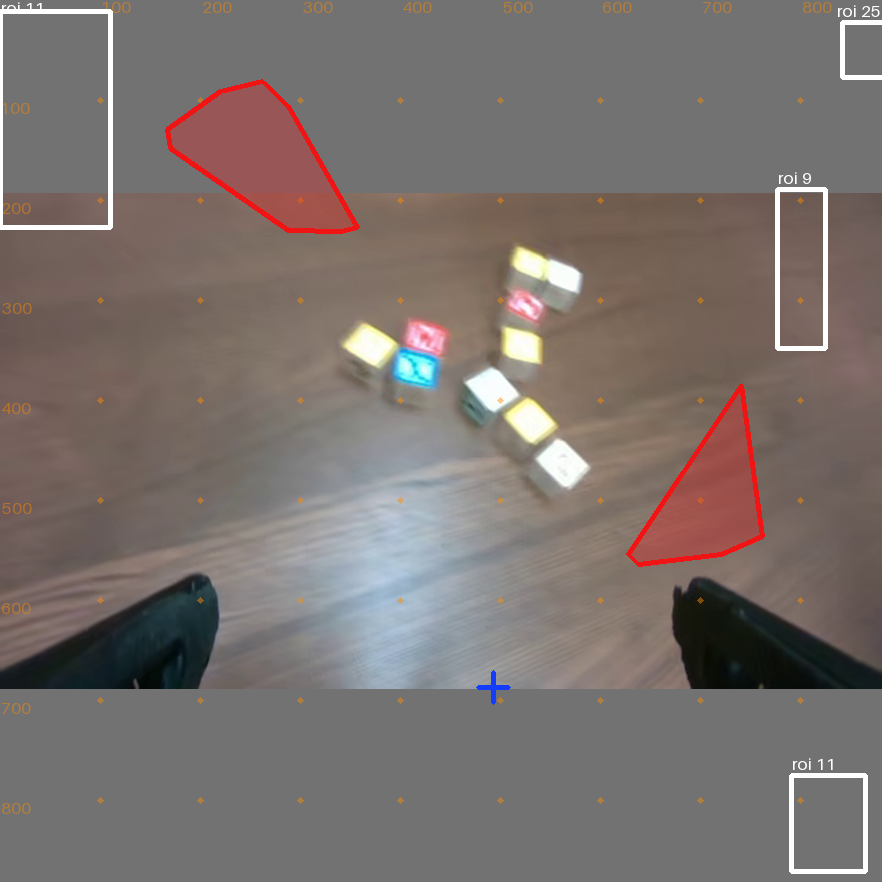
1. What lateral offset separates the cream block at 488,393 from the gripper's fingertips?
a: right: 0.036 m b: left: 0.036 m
a
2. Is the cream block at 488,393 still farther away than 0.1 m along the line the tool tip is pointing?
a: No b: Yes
b
